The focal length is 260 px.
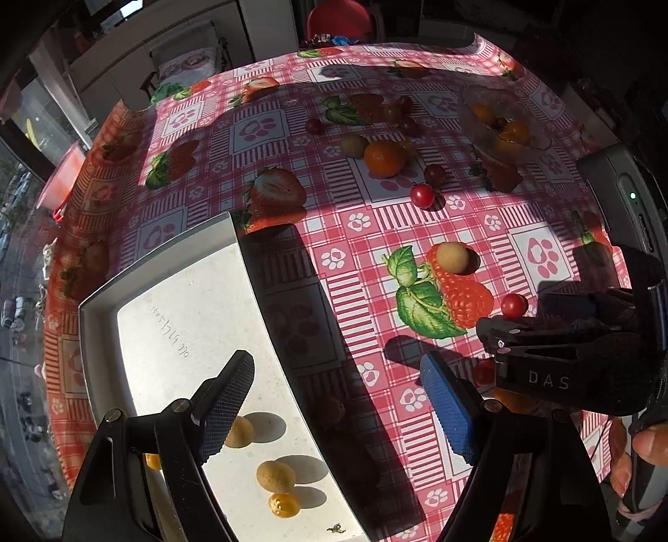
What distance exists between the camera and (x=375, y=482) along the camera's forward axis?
0.152m

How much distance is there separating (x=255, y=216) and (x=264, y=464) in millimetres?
207

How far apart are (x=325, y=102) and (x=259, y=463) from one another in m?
0.399

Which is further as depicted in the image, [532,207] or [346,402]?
[532,207]

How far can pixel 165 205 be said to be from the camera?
9.47 inches

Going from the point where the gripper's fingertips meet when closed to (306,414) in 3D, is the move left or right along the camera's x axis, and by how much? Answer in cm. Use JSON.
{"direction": "left", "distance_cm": 2.2}

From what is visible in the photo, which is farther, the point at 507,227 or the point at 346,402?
the point at 507,227

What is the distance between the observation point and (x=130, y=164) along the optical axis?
278mm

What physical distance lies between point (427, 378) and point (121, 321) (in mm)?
276

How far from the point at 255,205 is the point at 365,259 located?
11.6 cm

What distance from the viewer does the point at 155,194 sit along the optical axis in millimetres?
249

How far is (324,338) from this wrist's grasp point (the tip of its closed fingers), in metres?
0.059

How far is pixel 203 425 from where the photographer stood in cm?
6.3

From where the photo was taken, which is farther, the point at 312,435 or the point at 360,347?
the point at 360,347

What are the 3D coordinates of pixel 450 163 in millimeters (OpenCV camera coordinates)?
(121, -129, 235)

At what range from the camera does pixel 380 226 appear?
214 millimetres

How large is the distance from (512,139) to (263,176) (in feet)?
0.918

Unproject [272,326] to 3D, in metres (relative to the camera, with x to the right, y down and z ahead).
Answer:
(-0.050, 0.033, 0.193)

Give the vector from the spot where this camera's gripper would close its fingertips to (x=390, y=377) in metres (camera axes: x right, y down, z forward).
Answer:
(0.039, 0.034, 0.046)

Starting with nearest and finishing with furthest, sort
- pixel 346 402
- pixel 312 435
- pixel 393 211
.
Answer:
pixel 312 435, pixel 346 402, pixel 393 211

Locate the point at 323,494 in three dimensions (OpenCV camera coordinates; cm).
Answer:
(-1.0, 16.0, 14.9)

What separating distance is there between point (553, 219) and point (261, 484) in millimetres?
376

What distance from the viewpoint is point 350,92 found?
28.4cm

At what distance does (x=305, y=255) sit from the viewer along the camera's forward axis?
0.210 metres

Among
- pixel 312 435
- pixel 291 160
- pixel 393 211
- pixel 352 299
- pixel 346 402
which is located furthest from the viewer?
pixel 291 160

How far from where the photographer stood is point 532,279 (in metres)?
0.192

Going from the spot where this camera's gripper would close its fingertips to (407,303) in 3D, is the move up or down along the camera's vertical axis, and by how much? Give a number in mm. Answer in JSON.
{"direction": "up", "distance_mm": 20}
